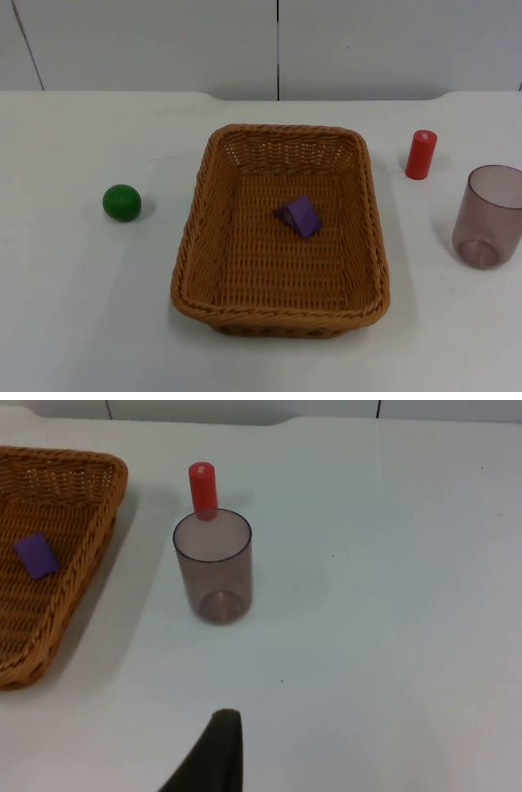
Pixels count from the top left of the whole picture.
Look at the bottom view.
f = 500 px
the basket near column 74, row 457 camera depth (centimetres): 56
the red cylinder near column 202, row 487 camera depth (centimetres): 56
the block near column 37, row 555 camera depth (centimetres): 51
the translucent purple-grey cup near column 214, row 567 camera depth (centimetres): 42
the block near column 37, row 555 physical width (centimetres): 3
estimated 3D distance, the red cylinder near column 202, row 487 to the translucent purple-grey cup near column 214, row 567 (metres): 0.17
